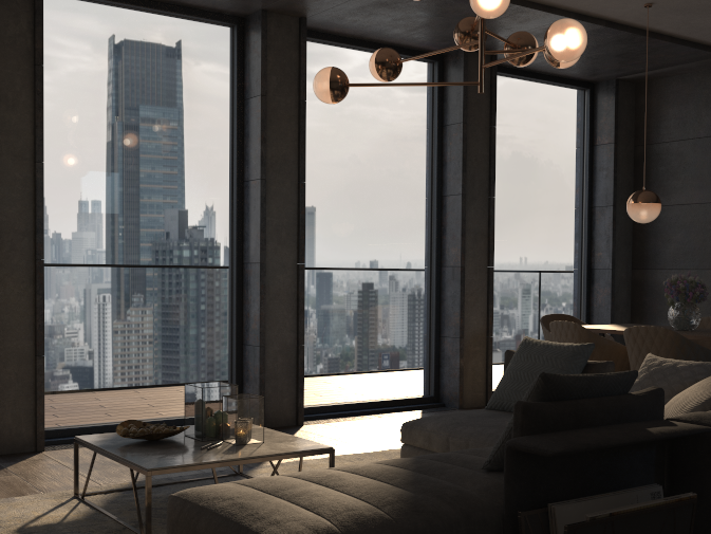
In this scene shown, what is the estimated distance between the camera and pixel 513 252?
337 inches

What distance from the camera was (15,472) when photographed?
17.1 feet

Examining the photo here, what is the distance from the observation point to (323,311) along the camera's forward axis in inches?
291

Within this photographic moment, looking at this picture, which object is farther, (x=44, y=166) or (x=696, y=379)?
(x=44, y=166)

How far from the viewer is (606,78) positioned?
352 inches

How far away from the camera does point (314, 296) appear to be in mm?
7329

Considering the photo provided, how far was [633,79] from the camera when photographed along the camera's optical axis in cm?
897

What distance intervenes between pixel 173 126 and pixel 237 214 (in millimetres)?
770

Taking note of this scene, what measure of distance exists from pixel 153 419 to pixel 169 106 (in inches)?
86.9

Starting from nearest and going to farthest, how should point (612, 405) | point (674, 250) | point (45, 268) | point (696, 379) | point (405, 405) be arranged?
point (612, 405), point (696, 379), point (45, 268), point (405, 405), point (674, 250)

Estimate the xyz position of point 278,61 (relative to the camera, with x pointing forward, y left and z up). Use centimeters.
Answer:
(684, 56, 148)

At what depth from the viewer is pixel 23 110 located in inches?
229

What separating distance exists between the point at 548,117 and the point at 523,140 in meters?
0.40

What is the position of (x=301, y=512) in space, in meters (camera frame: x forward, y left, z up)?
(2.97, 0.17, -0.79)

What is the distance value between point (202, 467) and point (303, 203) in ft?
10.7

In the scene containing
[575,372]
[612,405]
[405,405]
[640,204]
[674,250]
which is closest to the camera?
[612,405]

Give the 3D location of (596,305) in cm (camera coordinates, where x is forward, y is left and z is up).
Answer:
(905, -234, -37)

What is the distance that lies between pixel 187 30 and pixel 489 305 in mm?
3338

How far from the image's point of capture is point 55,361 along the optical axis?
6170 mm

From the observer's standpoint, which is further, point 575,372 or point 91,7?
point 91,7

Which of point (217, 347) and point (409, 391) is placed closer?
point (217, 347)

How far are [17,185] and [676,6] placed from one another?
4.67 m

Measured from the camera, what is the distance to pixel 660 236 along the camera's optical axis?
885 centimetres
